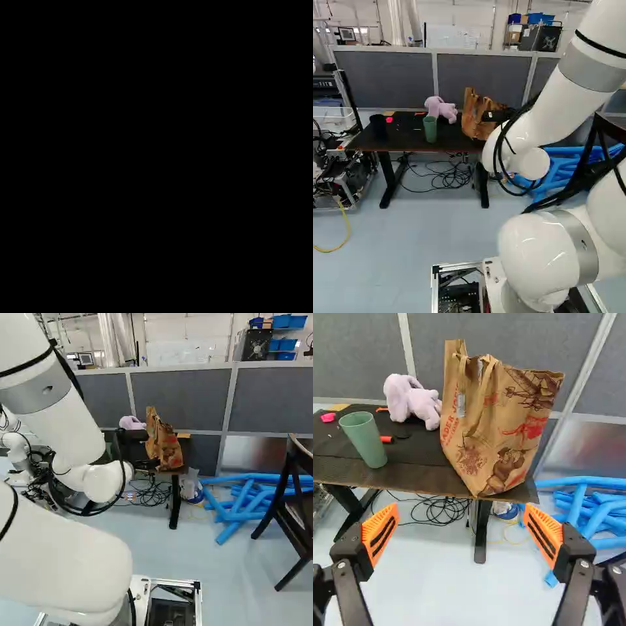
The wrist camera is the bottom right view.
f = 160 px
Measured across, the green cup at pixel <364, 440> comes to 84mm.
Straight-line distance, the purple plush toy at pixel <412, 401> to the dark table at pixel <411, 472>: 351mm.
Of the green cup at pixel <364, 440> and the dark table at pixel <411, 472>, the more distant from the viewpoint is the dark table.
